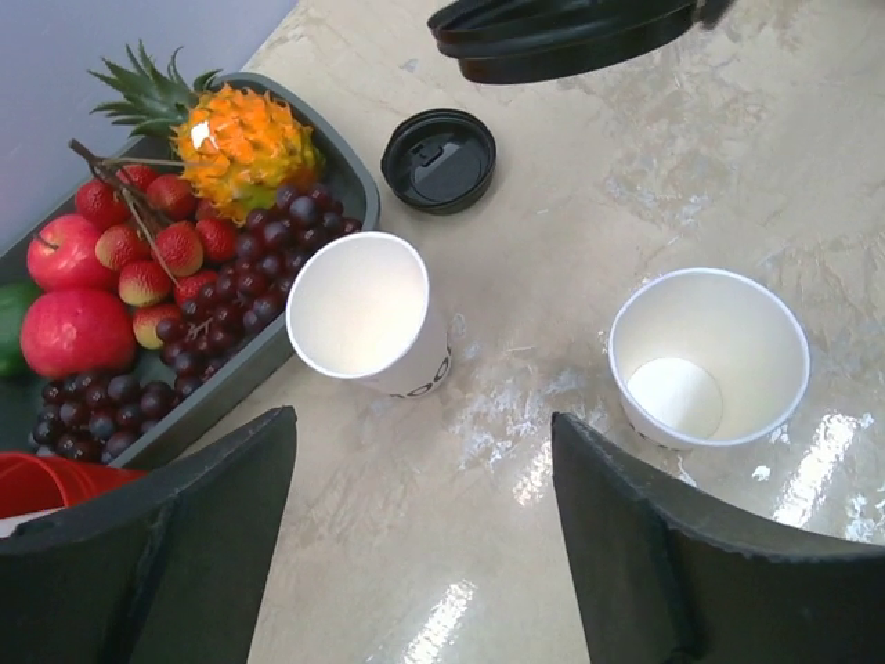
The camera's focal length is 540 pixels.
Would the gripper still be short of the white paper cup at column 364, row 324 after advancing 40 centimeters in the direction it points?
no
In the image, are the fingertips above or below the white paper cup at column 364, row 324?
below
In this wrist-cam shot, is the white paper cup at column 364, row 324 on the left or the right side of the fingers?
left
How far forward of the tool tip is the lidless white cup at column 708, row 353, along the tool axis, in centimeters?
13.9 centimeters
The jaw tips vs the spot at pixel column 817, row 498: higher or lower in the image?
higher
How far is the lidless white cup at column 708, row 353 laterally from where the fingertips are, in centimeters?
right 17.4 centimeters
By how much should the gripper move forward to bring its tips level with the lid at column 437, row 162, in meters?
0.323 meters
